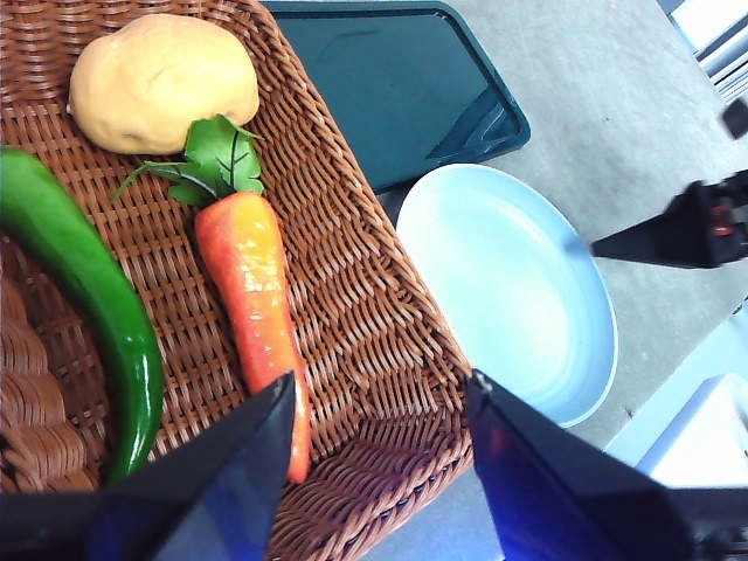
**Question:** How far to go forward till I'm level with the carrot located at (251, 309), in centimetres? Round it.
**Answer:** Around 12 centimetres.

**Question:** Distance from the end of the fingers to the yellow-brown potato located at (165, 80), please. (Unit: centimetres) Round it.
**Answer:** Around 20 centimetres.

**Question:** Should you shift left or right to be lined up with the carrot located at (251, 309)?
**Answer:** Left.

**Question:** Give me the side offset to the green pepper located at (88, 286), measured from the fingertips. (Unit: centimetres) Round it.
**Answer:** 12 centimetres left.

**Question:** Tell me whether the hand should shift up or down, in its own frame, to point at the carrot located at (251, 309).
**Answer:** Down.

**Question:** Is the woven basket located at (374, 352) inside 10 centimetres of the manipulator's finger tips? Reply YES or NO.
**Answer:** NO.

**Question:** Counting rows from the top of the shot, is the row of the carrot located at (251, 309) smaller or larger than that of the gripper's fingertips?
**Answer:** Smaller.

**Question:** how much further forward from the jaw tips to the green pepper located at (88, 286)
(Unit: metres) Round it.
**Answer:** Around 0.09 metres.

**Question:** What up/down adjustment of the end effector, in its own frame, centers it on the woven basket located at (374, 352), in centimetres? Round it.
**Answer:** 7 centimetres down.

